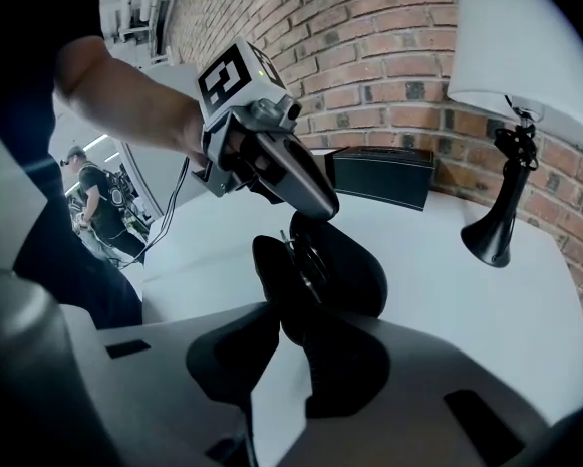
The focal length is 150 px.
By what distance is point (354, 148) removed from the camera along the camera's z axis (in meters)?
0.335

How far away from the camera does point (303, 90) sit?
1.196 feet

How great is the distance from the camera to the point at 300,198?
0.136m

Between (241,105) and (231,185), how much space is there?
0.086m

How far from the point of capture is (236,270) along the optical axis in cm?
23.6

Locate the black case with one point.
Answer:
(351, 265)

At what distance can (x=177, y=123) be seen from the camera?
0.116 meters

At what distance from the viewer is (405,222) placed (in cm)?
22.4

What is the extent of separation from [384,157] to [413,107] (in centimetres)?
16.3

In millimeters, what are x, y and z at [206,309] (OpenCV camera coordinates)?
(-120, 108, 186)

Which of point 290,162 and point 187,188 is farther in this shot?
point 187,188

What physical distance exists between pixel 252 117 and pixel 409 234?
0.856 ft

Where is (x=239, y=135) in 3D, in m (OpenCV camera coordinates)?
(-0.045, -0.083, 0.111)

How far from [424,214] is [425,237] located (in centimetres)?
7.1

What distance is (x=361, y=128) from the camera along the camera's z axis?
33.1 centimetres

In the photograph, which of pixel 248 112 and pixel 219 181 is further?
pixel 219 181

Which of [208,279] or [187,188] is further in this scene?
[187,188]

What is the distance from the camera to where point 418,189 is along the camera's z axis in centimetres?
21.6
